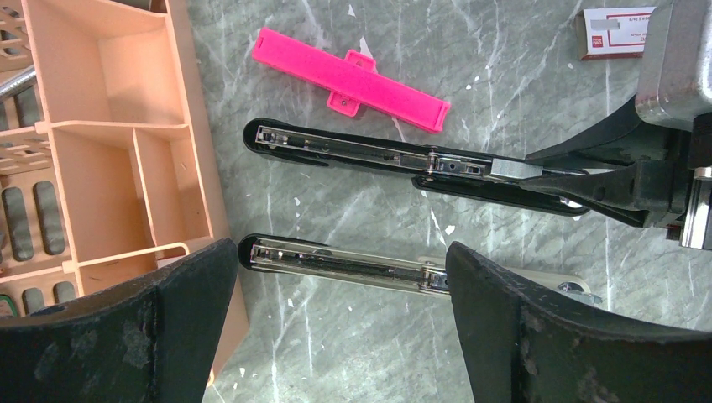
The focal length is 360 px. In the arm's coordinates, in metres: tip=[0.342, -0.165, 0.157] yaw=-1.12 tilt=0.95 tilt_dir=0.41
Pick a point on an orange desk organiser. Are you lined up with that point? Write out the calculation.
Orange desk organiser: at (117, 144)
Where the gripper would land, going straight down: (336, 235)
Gap right in the picture ~ -0.156 m
Gap up in the picture ~ 0.062 m
Picture right, in the arm's axes = (cos(yaw), sin(yaw)) = (cos(-1.12), sin(-1.12)) = (0.436, -0.900)
Picture up, in the arm's axes = (-sin(yaw), cos(yaw)) = (0.900, 0.436)
Move = gap right * picture right + gap up * picture up = -0.156 * (0.436, -0.900) + 0.062 * (0.900, 0.436) = (-0.012, 0.167) m
Target = tip + move = (0.342, -0.165) + (-0.012, 0.167) = (0.330, 0.002) m
Distance to move = sqrt((-0.012)**2 + 0.167**2) = 0.167 m
Lined up (within 0.02 m)? 0.167 >= 0.02, so no
